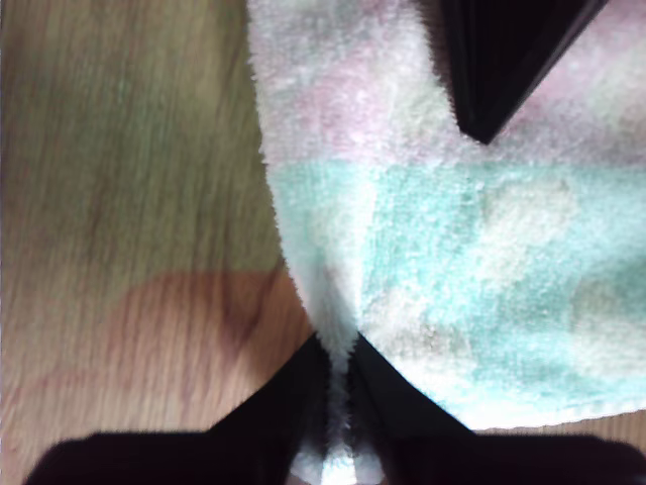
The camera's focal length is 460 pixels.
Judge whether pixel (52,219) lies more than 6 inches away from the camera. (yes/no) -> no
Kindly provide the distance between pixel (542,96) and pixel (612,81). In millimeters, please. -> 24 millimeters
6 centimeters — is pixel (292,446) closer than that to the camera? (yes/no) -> no
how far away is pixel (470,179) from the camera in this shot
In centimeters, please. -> 13.6 centimeters
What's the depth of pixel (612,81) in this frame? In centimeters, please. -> 14.2 centimeters
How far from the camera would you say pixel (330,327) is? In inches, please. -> 4.9 inches
